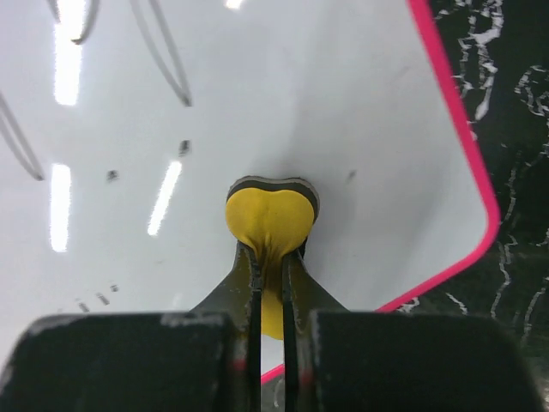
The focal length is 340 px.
In camera coordinates, the point at column 121, row 93 has a depth of 12 cm.
In camera coordinates, the point at column 340, row 45 has a depth of 12 cm.
In camera coordinates, the point at column 371, row 248 has a depth of 17 cm.
In camera coordinates, the point at column 220, row 80 has a depth of 13 cm.
In camera coordinates, the point at column 10, row 303 has a depth of 16 cm.
In camera coordinates, the point at column 250, row 67 has a depth of 12 cm.
The estimated depth of the point at column 246, row 301 from the camera is 8 cm.
Between the point at column 250, row 67 and the point at column 10, row 303, the distance is 16 cm.
